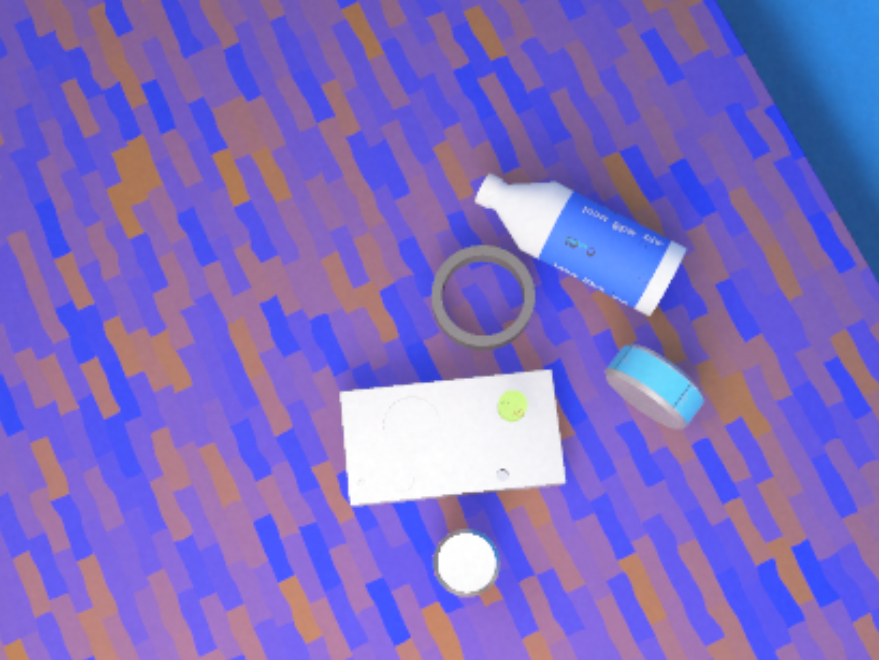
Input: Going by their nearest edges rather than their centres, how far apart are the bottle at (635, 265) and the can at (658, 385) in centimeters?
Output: 3.5
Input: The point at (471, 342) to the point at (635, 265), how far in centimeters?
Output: 16.1
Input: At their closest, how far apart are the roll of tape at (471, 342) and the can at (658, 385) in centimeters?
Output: 8.3
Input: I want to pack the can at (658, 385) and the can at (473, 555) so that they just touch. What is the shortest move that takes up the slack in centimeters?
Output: 17.9
